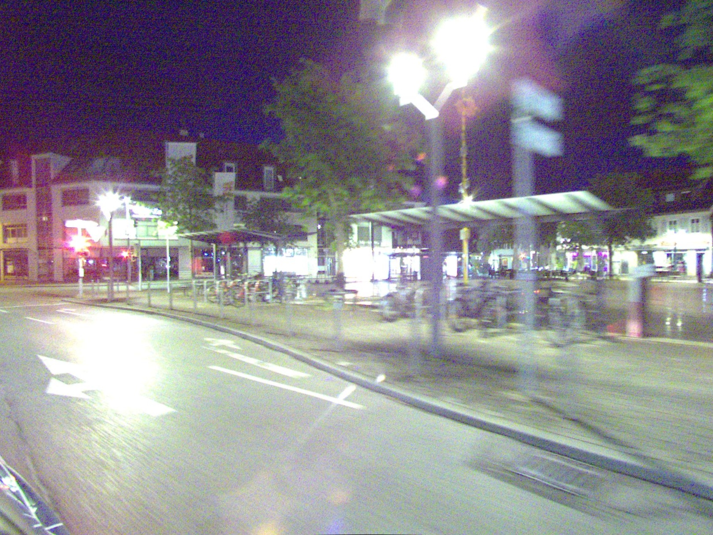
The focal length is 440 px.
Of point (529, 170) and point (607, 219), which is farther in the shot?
point (607, 219)

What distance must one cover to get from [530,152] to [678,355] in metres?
4.17

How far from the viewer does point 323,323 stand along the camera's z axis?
10401mm

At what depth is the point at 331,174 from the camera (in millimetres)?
13308

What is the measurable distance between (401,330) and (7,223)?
192 feet

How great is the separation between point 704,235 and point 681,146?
1674 inches

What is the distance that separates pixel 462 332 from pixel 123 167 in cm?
4918

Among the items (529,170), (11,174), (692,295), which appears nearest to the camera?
(529,170)

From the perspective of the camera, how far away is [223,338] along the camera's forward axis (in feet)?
31.4

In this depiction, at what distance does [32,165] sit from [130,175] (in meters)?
11.7

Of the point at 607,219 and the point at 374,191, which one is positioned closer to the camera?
the point at 607,219

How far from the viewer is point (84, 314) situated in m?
15.8

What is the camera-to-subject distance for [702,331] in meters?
8.73

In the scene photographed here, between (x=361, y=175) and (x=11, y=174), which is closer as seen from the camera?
(x=361, y=175)

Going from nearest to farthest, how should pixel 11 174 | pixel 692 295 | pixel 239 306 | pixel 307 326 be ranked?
pixel 307 326
pixel 239 306
pixel 692 295
pixel 11 174

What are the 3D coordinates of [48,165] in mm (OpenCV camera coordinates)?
(-34480, -11118, 50920)

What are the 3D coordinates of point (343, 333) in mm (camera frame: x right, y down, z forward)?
(-259, 1294, 8941)

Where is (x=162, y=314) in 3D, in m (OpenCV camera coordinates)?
(-6.17, 1.46, 14.36)

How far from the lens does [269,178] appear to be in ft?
182

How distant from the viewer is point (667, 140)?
7232mm

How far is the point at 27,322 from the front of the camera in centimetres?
1321

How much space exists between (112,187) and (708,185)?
59.6 meters

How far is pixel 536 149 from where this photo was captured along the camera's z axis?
4.72 meters
